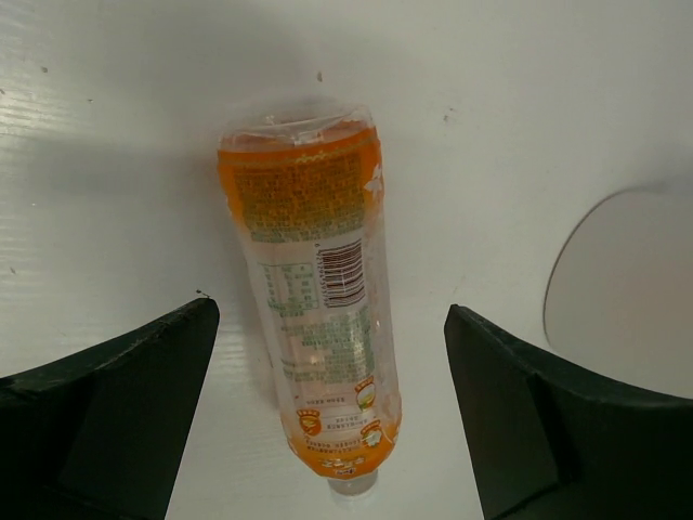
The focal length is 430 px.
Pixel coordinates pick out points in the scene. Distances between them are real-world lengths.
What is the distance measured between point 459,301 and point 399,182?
10.5cm

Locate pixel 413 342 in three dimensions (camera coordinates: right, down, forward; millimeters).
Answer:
(45, 53, 287)

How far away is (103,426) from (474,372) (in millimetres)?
89

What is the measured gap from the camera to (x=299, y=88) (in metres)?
0.193

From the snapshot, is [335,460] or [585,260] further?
[585,260]

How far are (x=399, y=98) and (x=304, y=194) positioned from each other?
105 mm

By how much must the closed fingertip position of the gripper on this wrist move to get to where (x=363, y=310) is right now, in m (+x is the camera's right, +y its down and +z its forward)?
(0.013, 0.002, 0.026)

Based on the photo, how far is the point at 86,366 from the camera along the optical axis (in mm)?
85

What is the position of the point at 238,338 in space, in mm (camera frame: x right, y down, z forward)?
(-56, 39, 220)

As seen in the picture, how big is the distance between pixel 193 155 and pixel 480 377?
0.144 meters

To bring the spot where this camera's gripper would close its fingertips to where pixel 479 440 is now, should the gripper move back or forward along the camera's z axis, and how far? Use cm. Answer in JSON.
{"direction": "back", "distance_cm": 3.8}

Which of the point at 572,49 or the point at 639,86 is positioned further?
the point at 639,86

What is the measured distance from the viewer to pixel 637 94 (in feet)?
1.035

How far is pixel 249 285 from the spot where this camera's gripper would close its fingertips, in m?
0.077

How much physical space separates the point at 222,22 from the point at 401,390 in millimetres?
242

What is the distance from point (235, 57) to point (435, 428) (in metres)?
0.290

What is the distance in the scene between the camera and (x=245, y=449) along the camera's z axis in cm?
24.7

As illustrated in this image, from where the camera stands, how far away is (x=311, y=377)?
0.184 metres

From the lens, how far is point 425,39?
0.215 metres

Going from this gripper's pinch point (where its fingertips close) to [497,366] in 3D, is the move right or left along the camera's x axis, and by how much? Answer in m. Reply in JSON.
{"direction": "right", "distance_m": 0.041}

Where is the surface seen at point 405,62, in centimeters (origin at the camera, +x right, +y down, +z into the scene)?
(3.0, -10.2, 21.4)

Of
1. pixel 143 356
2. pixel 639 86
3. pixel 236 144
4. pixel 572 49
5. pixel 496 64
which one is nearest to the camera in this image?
pixel 143 356

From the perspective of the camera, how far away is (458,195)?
26.2 centimetres

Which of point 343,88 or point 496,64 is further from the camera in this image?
point 496,64

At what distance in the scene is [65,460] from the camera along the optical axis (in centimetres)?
7.2

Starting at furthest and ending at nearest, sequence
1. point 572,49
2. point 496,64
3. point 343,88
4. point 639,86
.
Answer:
point 639,86 > point 572,49 > point 496,64 > point 343,88

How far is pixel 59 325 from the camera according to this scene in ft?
0.580
